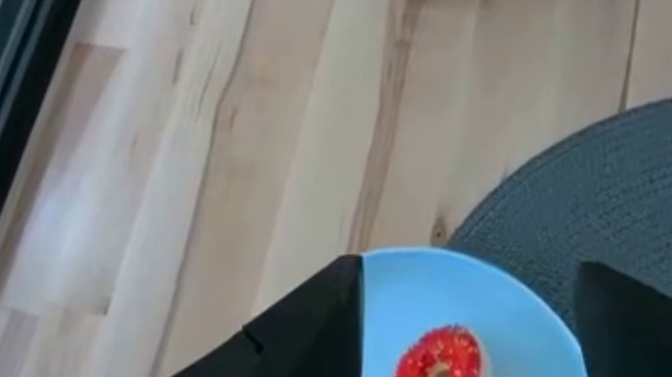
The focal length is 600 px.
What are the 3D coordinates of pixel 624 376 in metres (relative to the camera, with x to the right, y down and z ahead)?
(0.042, 0.027, 0.083)

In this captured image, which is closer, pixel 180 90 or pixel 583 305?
pixel 583 305

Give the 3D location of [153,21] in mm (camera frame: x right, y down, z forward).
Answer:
(-116, -108, 406)

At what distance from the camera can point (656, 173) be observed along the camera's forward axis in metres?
0.276

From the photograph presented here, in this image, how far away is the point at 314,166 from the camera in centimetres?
34.1

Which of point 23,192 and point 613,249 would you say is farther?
point 23,192

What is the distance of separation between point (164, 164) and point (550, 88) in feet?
0.748

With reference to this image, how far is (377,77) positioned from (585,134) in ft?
0.393

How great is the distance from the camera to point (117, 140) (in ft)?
1.281

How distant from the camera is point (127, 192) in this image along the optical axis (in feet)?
1.240

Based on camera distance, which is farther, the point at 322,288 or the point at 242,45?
the point at 242,45

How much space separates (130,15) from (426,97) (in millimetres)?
211

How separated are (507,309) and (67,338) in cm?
24.9

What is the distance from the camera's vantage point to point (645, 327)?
7.6cm

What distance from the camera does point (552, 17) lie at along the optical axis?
1.036 feet

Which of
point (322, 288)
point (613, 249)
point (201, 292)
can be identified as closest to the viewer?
point (322, 288)

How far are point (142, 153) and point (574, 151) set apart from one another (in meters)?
0.253

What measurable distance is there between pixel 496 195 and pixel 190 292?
17.6 centimetres

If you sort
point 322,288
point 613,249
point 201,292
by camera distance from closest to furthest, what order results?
point 322,288, point 613,249, point 201,292

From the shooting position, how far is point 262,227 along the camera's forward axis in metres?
0.342

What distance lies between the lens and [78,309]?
1.206 ft

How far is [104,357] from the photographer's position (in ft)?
1.161

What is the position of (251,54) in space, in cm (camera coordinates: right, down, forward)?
(-5.0, -8.1, 37.5)
